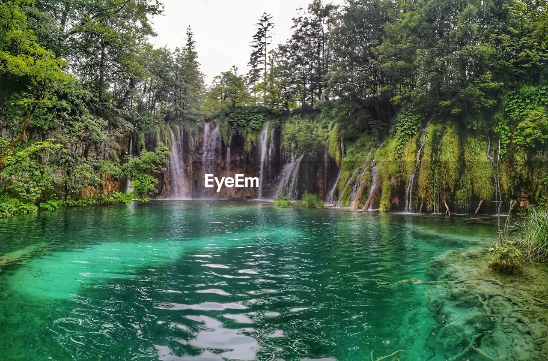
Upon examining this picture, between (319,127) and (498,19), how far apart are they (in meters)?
10.6

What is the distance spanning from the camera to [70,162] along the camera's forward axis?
46.1 feet

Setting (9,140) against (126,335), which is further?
(9,140)

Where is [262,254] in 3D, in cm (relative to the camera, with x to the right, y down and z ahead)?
(-24, 152, 634)

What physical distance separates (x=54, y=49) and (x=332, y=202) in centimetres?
1591

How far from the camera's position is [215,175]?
82.9 ft

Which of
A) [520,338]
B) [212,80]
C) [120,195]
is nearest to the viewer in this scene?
[520,338]

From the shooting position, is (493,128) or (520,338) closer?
(520,338)

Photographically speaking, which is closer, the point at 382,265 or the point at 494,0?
the point at 382,265

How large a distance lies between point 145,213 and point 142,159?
4260 mm

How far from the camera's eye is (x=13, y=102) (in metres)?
12.1

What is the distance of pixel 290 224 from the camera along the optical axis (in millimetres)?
10562

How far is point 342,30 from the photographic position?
59.6 feet

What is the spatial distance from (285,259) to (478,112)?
13259 millimetres

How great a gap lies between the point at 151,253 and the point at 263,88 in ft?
67.2

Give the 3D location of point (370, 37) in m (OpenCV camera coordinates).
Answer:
(5.67, -8.36, 17.98)

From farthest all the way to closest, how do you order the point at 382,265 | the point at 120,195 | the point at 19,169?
the point at 120,195
the point at 19,169
the point at 382,265

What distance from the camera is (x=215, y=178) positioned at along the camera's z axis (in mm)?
25219

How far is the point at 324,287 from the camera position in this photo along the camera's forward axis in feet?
14.3

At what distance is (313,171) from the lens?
775 inches

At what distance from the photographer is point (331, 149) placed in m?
19.0

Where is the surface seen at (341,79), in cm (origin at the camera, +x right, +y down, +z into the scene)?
(378, -566, 1719)

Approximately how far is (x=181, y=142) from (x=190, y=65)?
830cm
